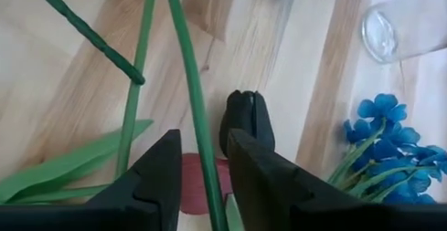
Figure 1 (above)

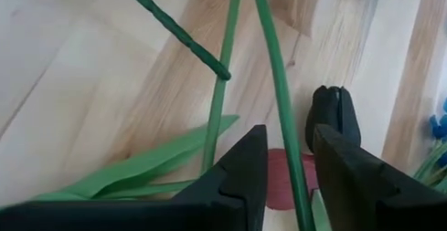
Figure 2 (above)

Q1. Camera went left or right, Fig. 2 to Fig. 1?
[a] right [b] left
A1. a

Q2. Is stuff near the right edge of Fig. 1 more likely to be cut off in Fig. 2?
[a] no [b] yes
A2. b

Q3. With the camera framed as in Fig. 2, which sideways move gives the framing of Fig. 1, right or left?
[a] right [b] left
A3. a

